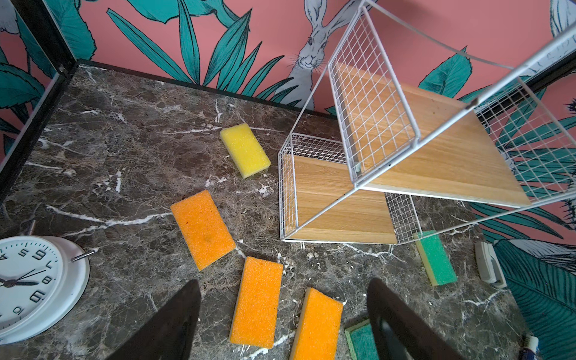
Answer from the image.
If I'm looking through this camera, how far away is the spot at pixel [244, 57]? (Unit: inches) Roughly is fine. Don't use digits. -> nineteen inches
Is the spot at pixel [68, 167] less than 23 inches out from the lens? True or false? -> true
Compared with the spot at pixel [423, 241], is the spot at pixel [255, 219] farther from the camera? True or false? -> false
Is the spot at pixel [232, 347] farther from the camera than the spot at pixel [334, 37], or is it the other way around? -> the spot at pixel [334, 37]
